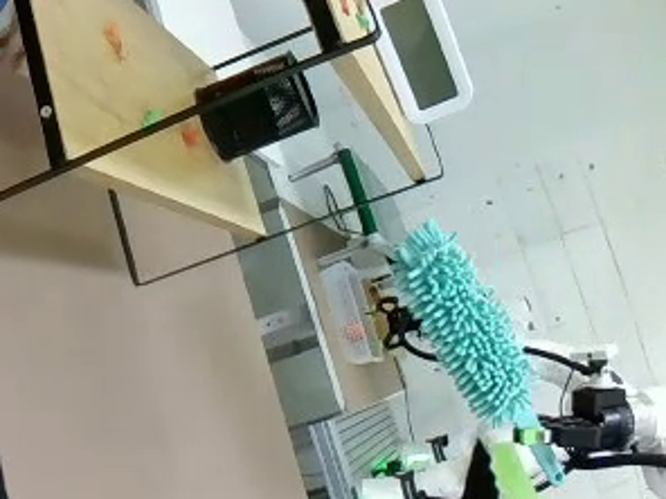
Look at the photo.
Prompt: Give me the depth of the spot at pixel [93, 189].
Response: about 34.0 inches

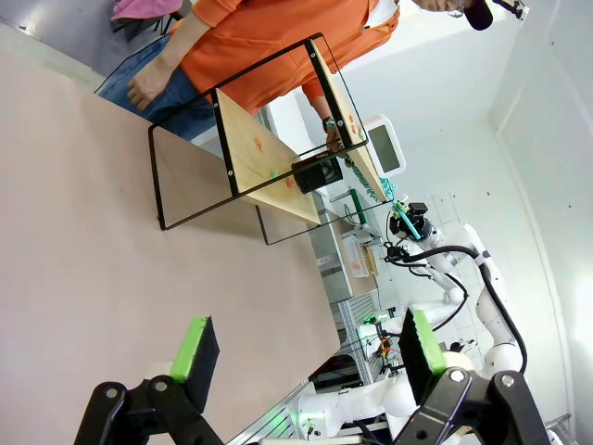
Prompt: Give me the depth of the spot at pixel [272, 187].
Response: about 24.6 inches

